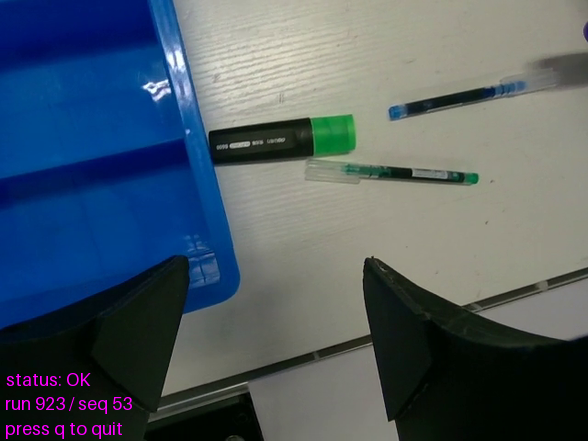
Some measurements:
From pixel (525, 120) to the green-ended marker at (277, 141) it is 210 mm.
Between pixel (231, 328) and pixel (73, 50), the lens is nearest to pixel (73, 50).
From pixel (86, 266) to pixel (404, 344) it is 242 mm.
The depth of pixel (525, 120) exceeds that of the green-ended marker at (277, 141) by 41 mm.
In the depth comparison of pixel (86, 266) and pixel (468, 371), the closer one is pixel (468, 371).
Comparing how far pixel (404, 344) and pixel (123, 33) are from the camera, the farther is pixel (123, 33).
